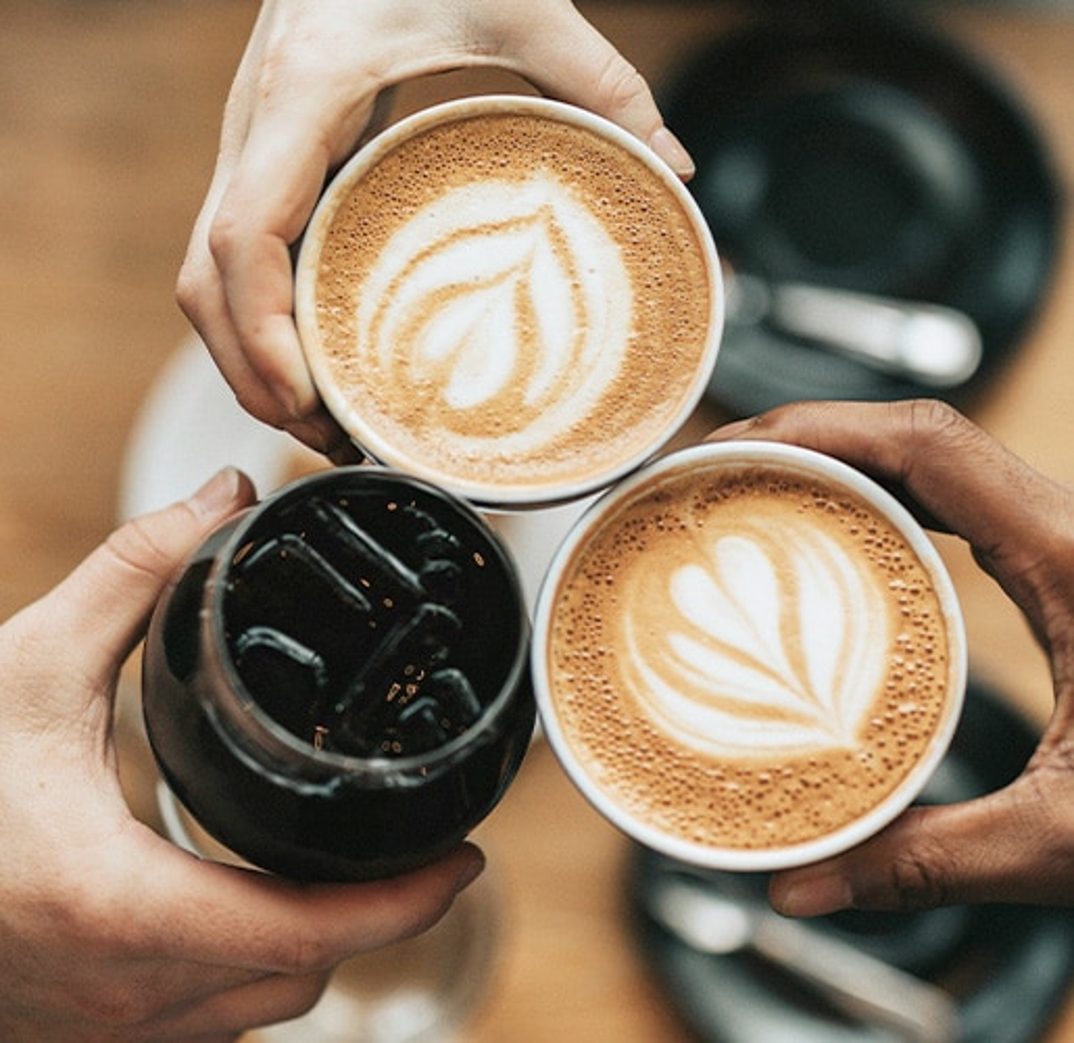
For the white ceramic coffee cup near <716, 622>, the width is 4.1 inches.
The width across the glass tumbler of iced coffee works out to 3.5 inches.
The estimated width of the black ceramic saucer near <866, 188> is 5.3 inches.
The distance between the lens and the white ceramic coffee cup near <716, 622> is 20.2 inches.
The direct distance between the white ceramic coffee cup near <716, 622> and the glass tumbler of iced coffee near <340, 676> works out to 3.8 inches.
